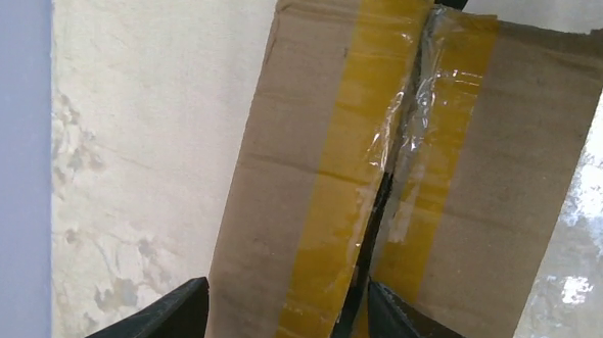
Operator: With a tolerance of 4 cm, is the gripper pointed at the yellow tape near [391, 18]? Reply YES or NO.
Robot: NO
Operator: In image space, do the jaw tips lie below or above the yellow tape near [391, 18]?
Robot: below
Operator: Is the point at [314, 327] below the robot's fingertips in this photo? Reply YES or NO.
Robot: YES
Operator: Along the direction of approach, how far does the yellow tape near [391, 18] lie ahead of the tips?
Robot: 2.4 in
